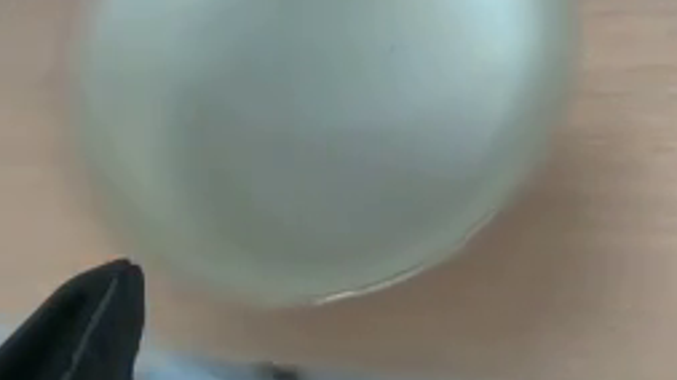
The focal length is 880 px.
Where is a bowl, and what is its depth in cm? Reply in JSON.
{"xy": [325, 54], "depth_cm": 23.9}
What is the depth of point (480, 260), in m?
0.211
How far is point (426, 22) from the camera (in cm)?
23.6
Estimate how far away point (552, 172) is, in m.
0.214
